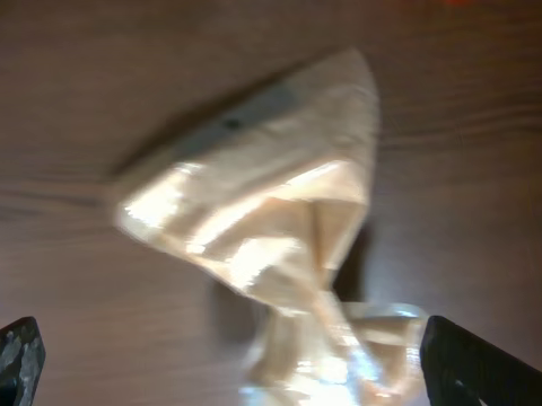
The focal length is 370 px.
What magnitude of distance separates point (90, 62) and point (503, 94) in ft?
0.75

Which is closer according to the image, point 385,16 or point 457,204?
point 385,16

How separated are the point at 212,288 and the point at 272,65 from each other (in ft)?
0.45

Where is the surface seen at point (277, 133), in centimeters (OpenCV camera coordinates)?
(0.3, -3.3, 17.8)

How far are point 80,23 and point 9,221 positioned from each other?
11.6 centimetres

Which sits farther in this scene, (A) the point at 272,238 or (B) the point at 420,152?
(B) the point at 420,152

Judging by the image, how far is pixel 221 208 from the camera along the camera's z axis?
0.576ft

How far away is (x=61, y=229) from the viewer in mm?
201

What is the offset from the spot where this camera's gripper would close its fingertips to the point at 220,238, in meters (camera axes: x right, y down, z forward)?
(-0.016, -0.017, 0.089)

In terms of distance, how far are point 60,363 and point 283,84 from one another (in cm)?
22.6

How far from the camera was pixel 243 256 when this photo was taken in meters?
0.18

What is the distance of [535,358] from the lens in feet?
0.96

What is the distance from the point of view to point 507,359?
0.07m

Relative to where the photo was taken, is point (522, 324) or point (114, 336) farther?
point (522, 324)

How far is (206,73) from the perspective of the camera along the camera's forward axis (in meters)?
0.19

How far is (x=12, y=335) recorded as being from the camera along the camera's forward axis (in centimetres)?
7.7

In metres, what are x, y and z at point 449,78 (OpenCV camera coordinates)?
(0.099, -0.070, 0.213)

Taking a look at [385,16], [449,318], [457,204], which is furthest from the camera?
[449,318]

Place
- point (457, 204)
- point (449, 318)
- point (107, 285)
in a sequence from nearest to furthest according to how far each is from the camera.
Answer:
point (107, 285), point (457, 204), point (449, 318)

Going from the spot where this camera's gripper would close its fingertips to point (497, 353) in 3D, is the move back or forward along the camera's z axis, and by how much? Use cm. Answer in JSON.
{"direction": "back", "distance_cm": 1.7}

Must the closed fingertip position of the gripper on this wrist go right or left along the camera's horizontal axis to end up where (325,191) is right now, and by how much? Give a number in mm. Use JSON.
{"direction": "right", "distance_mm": 36}

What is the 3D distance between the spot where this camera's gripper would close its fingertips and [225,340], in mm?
161

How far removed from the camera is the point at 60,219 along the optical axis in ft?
0.65

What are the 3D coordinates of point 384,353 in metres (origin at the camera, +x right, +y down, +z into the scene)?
(0.062, 0.083, 0.209)

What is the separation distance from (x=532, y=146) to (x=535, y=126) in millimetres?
11

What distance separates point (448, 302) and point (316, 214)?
5.49 inches

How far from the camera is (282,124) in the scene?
0.588 feet
